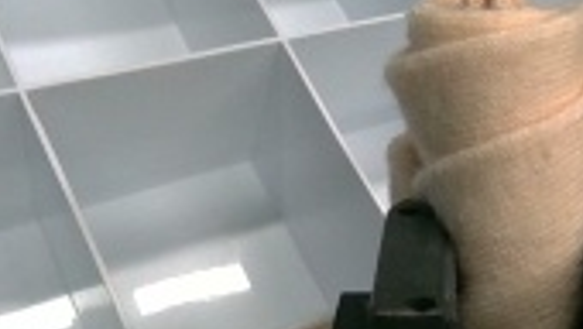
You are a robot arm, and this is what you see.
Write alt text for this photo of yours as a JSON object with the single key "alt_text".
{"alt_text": "A rolled beige fabric beside a black gripper part, in front of a pale grey grid of empty compartments."}

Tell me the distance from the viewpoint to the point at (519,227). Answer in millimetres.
83 mm

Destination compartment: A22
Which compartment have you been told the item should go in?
Compartment A22

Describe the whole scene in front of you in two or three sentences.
A rolled, fuzzy beige piece of fabric stands on the right, next to a black gripper part at the bottom edge. Behind it is a pale grey grid of square compartments separated by thin white-edged dividers. The compartments I can see into look empty, and bright patches of light reflect off their shiny surfaces.

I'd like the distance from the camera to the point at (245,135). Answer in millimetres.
223 mm

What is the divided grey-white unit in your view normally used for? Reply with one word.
Storage

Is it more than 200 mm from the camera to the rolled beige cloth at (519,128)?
no

